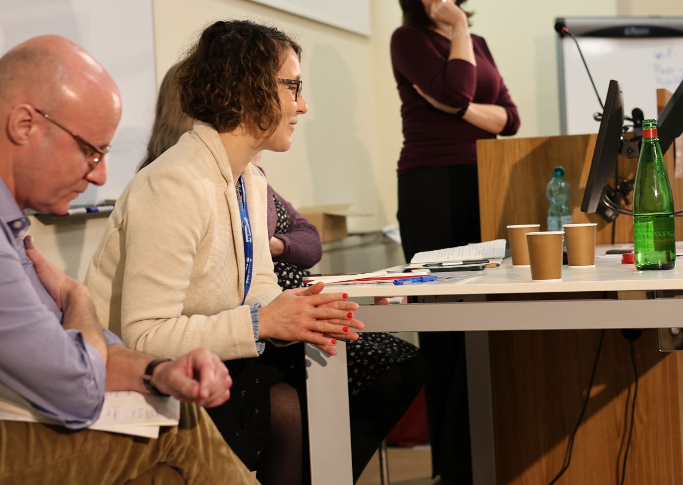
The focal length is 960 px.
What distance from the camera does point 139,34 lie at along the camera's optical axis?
3.04 m

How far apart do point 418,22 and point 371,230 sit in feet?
5.09

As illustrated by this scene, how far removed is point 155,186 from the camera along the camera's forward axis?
1731 mm

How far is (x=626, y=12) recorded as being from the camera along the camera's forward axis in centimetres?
466

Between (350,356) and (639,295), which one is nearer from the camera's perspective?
(639,295)

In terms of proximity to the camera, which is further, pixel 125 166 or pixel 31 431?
pixel 125 166

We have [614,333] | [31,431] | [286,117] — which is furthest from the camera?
[614,333]

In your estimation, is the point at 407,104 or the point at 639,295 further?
the point at 407,104

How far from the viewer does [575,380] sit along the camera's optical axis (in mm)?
2695

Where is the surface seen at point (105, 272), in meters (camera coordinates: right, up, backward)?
(-0.44, -0.06, -1.80)

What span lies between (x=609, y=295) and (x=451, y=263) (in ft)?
1.33

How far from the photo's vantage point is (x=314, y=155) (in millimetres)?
4175

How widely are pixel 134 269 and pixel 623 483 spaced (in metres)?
1.61

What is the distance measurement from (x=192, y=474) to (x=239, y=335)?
15.9 inches

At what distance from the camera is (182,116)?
97.3 inches

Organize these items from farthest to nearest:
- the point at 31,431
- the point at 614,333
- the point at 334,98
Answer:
the point at 334,98 > the point at 614,333 > the point at 31,431

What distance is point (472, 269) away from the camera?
6.47ft

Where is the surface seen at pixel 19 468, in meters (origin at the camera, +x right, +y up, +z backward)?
(-0.41, -0.28, -1.21)

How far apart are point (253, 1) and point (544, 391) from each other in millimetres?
1909

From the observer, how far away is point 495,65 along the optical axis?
3.31m

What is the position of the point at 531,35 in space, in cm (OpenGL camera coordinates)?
(90, 98, -457)

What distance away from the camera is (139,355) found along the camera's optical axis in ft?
4.50

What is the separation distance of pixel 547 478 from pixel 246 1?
2079 millimetres
